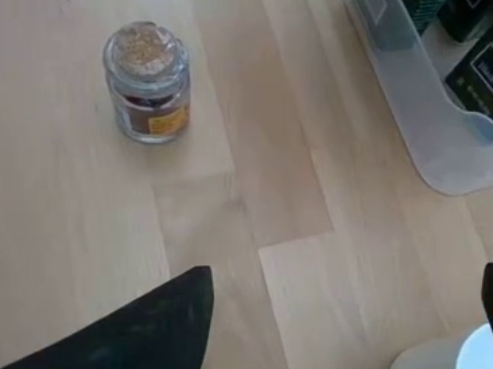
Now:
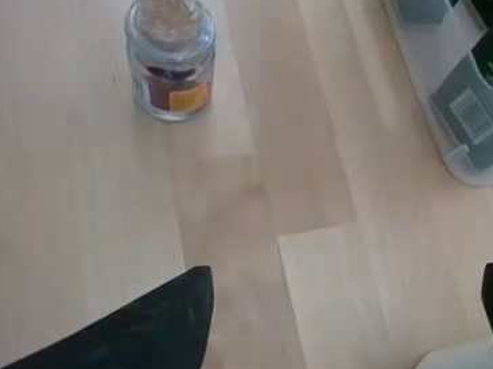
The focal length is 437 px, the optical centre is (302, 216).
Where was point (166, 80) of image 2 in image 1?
[144, 108]
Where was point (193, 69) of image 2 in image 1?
[170, 95]
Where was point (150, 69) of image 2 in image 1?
[129, 98]
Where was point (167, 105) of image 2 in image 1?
[147, 130]
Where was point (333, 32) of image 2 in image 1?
[305, 49]
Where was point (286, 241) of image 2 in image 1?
[266, 252]
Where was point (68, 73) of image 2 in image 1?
[52, 102]
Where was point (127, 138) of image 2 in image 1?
[111, 161]
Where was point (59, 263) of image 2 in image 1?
[52, 284]
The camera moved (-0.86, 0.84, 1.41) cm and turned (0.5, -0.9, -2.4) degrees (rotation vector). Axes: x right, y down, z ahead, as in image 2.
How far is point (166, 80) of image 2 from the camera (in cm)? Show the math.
Same point in image 1: (144, 108)
Lens distortion: small
Corrected for the turn = (144, 108) rotated by (-0.5, 0.9, 2.4) degrees = (157, 106)
Parallax in y = 106 - 80 = 26 px
Pixels from centre = 106 - 216 = -110 px
Depth = (focal length × move down - pixels from centre × move ahead) / parallax = (437 × 0.84 - (-110) × 1.41) / 26 = (367.08 - (-155.1)) / 26 = 522.18 / 26 = 20.1 cm
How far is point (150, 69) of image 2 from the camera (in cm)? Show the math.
Same point in image 1: (129, 98)
Lens distortion: small
Corrected for the turn = (129, 98) rotated by (-0.5, 0.9, 2.4) degrees = (142, 96)
Parallax in y = 96 - 69 = 27 px
Pixels from centre = 96 - 216 = -120 px
Depth = (focal length × move down - pixels from centre × move ahead) / parallax = (437 × 0.84 - (-120) × 1.41) / 27 = (367.08 - (-169.2)) / 27 = 536.28 / 27 = 19.9 cm
